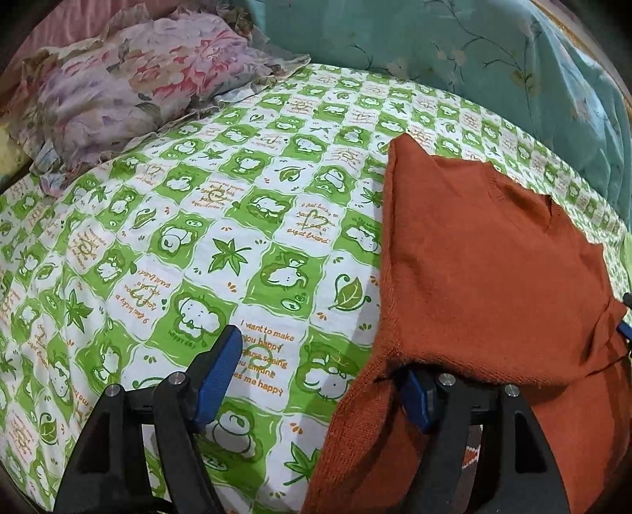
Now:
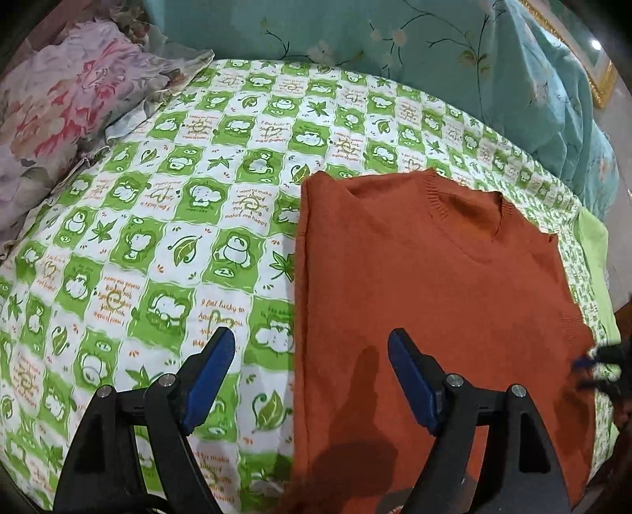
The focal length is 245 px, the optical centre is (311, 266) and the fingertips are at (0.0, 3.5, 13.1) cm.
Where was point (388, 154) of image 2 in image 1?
[454, 148]
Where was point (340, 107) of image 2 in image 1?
[415, 109]
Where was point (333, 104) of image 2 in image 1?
[409, 106]
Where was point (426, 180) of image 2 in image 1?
[485, 169]
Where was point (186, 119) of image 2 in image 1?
[290, 99]
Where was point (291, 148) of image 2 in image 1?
[377, 130]
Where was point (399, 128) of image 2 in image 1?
[463, 131]
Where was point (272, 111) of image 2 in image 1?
[361, 104]
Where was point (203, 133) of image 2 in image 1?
[305, 110]
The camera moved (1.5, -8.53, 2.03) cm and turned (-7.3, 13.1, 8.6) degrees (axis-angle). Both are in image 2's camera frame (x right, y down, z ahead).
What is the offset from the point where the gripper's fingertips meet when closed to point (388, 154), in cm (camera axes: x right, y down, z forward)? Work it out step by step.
Same point in image 1: (454, 148)
Lens distortion: too large to triangulate
Depth ≈ 24.0 cm
Right of the camera ≈ 8.4 cm
Down from the camera ≈ -12.2 cm
From the fingertips = (right, down, depth) − fingertips = (8.4, -12.2, 24.0) − (0.0, 3.5, 13.1) = (8.4, -15.7, 10.9) cm
Is that point where the fingertips would close? no
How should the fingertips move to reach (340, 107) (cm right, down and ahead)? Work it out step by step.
Same point in image 1: (415, 109)
Lens distortion: too large to triangulate
Depth ≈ 24.7 cm
Right of the camera ≈ 3.5 cm
Down from the camera ≈ -19.0 cm
From the fingertips = (right, down, depth) − fingertips = (3.5, -19.0, 24.7) − (0.0, 3.5, 13.1) = (3.5, -22.5, 11.6) cm
Is that point where the fingertips would close? no
